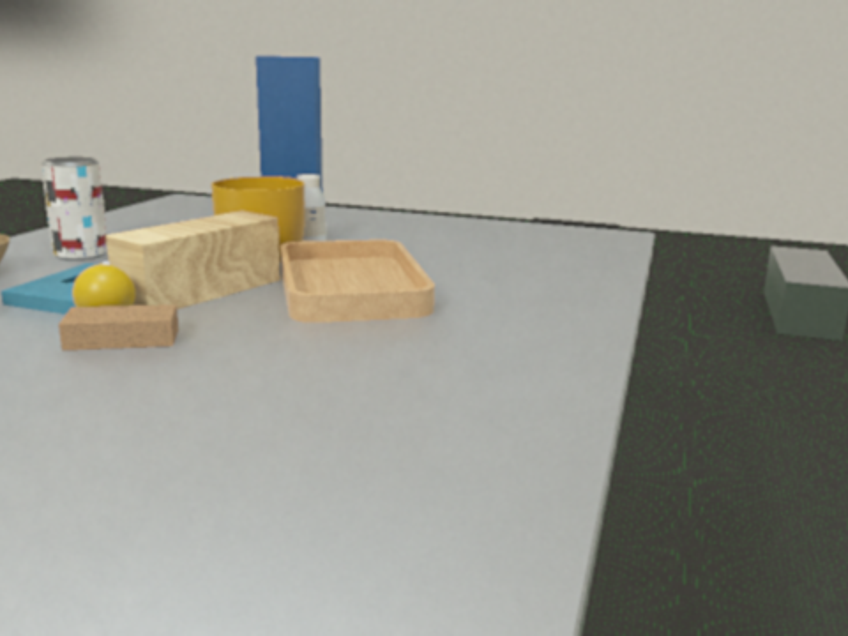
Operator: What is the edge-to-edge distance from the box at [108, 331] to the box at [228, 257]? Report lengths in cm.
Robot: 4.1
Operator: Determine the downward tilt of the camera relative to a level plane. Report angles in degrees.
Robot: 18
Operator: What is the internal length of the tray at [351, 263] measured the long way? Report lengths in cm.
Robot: 22.2
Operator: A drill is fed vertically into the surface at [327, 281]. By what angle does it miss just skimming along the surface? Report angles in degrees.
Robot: 90
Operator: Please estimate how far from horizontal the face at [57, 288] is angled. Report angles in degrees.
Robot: 0
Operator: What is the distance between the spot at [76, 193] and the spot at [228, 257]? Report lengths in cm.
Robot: 25.5
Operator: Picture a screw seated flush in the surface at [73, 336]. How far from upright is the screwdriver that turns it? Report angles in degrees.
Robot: 90
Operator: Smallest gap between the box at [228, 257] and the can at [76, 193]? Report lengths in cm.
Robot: 18.8
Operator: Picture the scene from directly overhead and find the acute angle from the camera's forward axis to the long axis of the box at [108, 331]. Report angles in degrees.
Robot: 80
